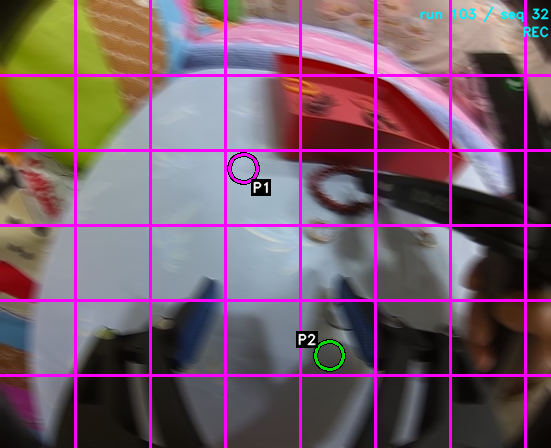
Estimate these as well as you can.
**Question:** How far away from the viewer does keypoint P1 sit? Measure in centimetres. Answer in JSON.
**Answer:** {"result_cm": 17.8}

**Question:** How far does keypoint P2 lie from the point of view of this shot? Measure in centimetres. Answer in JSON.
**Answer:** {"result_cm": 10.8}

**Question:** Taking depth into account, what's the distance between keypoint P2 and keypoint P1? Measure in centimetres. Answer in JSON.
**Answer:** {"result_cm": 15.7}

